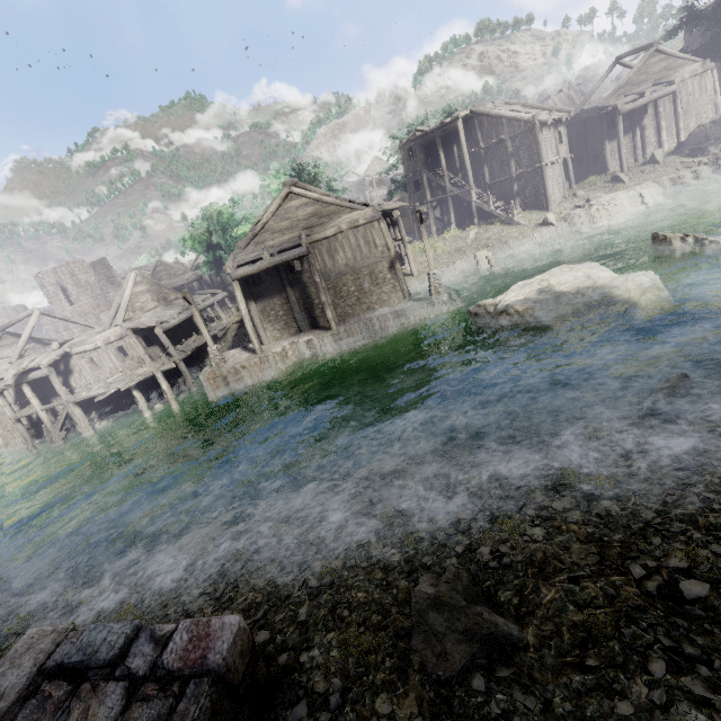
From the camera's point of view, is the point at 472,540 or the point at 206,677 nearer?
the point at 206,677

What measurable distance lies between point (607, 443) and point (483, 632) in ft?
16.0

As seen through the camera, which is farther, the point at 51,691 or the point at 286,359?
the point at 286,359

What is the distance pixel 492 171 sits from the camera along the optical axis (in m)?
30.9

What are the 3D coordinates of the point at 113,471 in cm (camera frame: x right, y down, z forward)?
(-1155, 518, 1684)

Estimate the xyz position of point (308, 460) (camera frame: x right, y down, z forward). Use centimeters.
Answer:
(-165, 314, 1135)

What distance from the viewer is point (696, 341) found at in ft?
33.2

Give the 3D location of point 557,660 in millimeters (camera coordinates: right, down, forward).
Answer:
(2046, 3125, 3752)

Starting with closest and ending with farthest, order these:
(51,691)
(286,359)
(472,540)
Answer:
(51,691) → (472,540) → (286,359)

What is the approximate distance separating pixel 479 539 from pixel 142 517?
1078cm

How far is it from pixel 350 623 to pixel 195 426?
15783mm

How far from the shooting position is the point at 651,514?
5.15 meters

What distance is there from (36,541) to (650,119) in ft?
160

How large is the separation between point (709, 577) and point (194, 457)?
15438 mm

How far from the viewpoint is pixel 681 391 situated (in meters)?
7.57

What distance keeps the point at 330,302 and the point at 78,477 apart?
1618 centimetres

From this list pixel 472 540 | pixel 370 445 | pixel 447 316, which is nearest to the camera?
pixel 472 540

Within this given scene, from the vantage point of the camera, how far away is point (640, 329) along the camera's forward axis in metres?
12.0

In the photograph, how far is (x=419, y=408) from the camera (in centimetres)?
1209

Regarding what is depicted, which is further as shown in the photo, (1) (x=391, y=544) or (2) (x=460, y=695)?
(1) (x=391, y=544)

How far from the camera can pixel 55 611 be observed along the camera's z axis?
8320mm

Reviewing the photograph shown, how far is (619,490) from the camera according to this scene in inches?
229

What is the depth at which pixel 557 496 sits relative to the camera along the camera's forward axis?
20.3 feet
